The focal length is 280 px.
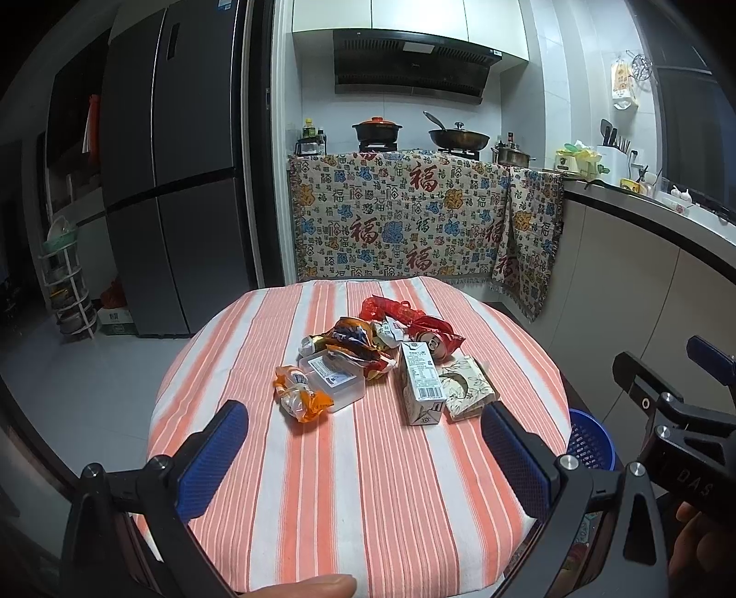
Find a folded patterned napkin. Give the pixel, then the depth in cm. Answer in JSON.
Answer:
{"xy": [467, 387], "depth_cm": 35.2}

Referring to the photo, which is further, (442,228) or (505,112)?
(505,112)

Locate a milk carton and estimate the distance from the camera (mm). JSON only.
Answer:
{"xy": [421, 384], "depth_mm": 330}

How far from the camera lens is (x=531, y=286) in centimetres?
106.0

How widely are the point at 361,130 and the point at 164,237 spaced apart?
107.6 centimetres

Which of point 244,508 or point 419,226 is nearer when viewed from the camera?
point 244,508

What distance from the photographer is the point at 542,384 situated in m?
0.377

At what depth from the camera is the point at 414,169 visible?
102.5cm

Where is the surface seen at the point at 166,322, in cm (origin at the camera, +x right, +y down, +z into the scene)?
(-103.0, 2.3, 121.5)

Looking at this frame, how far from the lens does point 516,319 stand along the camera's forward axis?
4.206 feet

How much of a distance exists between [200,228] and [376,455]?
3.785 ft

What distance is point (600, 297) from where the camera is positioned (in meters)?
0.692

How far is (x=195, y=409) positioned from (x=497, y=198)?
1.327 metres

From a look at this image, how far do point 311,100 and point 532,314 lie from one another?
1654 mm

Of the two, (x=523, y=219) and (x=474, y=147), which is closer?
(x=523, y=219)

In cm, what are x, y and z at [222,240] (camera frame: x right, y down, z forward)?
(-59.8, -33.0, 106.0)

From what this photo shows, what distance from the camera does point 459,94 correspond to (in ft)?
4.171

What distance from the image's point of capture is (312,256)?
1.199 m

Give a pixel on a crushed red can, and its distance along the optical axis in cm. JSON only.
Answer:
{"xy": [435, 343], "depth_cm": 43.4}

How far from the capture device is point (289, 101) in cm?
93.8

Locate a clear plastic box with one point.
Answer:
(334, 380)

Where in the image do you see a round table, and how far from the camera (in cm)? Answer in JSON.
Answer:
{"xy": [322, 506], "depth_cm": 23.9}
